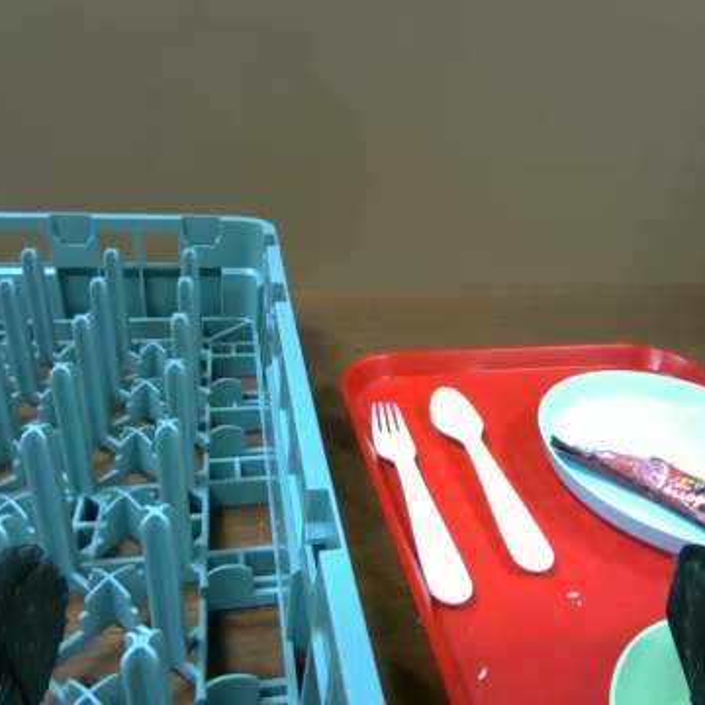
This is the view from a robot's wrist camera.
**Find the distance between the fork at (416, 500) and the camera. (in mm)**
I'd say 356 millimeters.

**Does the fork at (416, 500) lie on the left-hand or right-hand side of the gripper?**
right

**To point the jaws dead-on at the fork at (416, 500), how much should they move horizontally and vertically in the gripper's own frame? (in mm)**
Move the gripper 26 millimeters right and 158 millimeters down.

